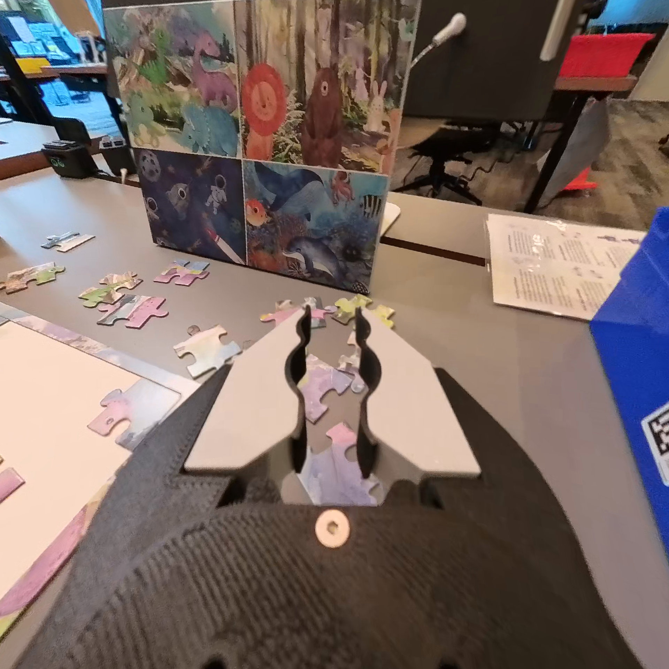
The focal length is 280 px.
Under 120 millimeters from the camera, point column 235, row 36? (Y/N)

N

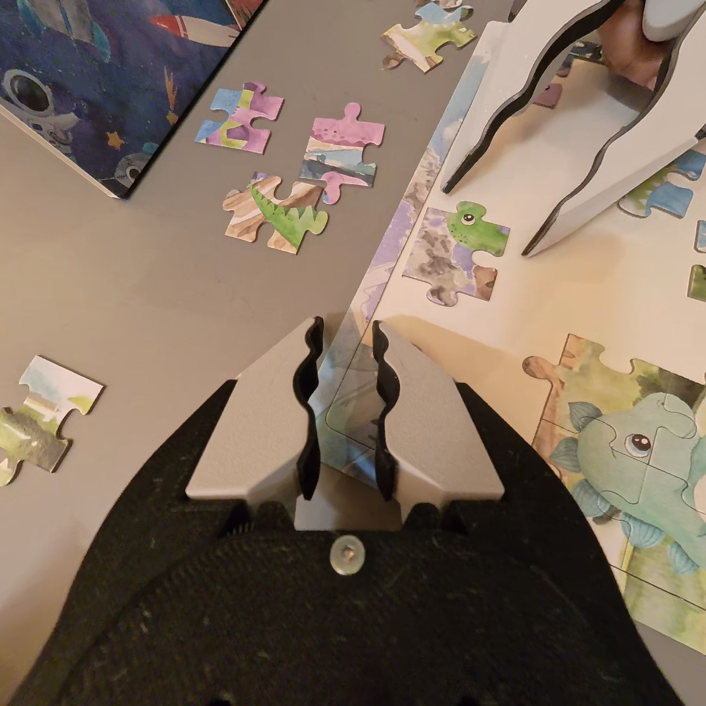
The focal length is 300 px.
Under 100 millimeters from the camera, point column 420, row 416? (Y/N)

Y

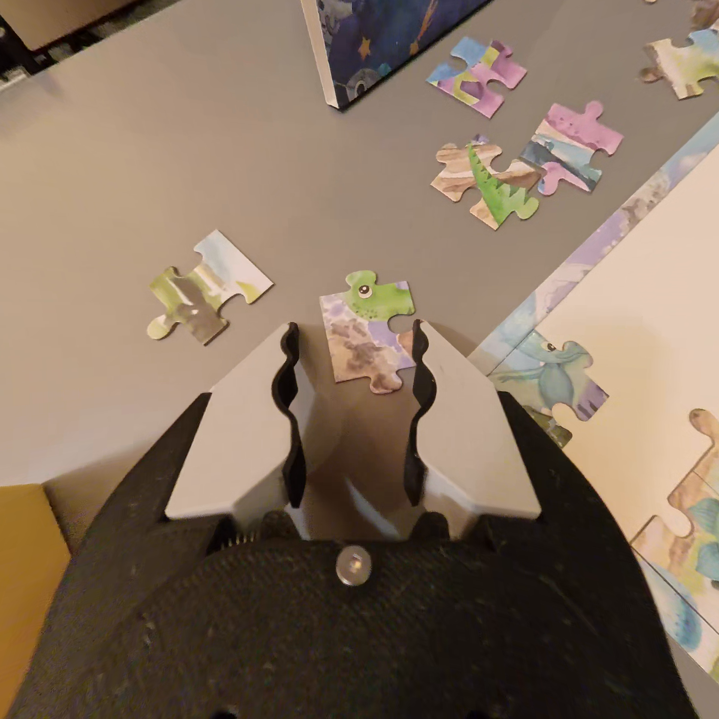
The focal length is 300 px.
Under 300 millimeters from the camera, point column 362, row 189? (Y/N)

Y

